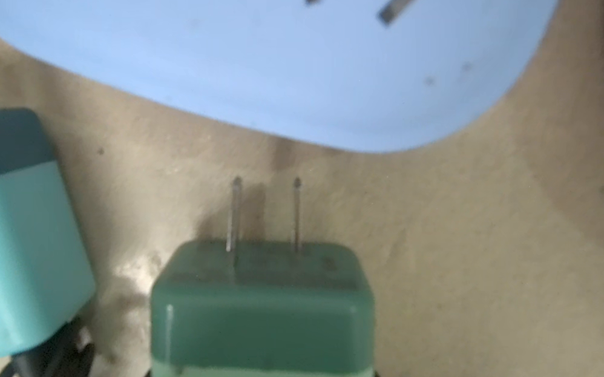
[request] How far off is the green plug at (261, 372) from whoever took this picture?
[reply] around 73 millimetres
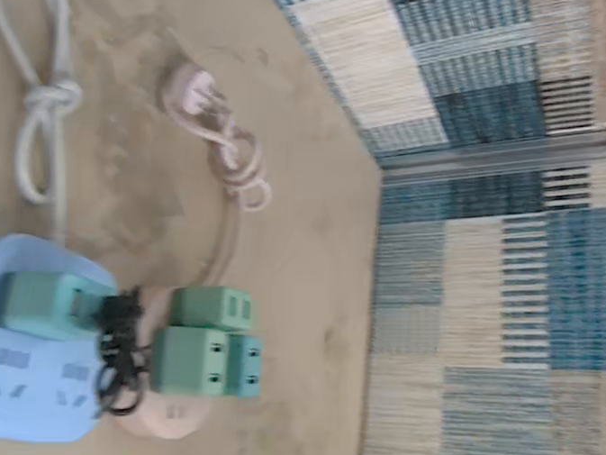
[request] How far off is the round pink strip at (171, 416) from whoever took this picture?
[reply] around 418 millimetres
